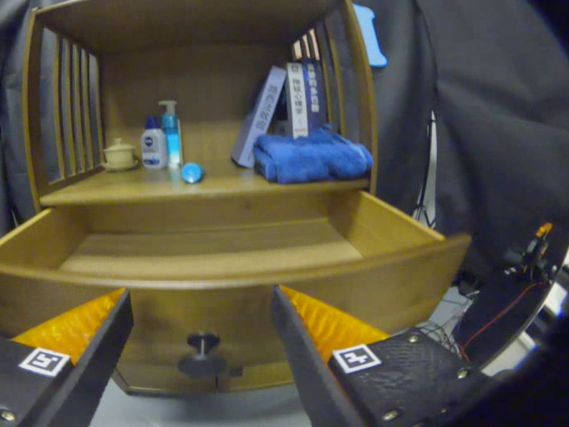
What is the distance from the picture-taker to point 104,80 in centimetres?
52.0

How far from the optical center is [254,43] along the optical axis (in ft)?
1.98

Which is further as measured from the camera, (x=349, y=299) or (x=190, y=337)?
(x=349, y=299)

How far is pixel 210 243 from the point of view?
1.512 ft

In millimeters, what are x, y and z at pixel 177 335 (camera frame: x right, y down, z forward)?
(-72, 108, 176)

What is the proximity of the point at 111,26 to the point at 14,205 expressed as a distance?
639 mm

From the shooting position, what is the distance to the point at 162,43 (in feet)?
1.63

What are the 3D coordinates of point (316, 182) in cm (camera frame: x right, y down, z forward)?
(4.8, -5.1, 40.4)

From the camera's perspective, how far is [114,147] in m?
0.52

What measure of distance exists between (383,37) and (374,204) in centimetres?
89.9

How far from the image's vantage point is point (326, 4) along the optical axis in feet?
1.19

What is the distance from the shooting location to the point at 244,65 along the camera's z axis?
62.5 cm

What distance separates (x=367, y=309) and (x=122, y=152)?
584 mm

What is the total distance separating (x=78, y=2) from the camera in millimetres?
202

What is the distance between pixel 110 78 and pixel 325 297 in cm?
74.6

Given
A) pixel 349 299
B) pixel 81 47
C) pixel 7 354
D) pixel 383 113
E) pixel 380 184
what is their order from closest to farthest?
pixel 7 354
pixel 349 299
pixel 81 47
pixel 383 113
pixel 380 184

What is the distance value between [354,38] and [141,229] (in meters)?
0.56

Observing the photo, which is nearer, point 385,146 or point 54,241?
point 54,241

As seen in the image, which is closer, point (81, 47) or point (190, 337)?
point (190, 337)

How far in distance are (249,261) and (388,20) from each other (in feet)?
3.85

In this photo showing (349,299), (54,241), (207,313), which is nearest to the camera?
(207,313)

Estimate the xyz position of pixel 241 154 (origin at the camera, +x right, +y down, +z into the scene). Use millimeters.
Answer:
(-87, -141, 551)

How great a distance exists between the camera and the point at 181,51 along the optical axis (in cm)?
56.2
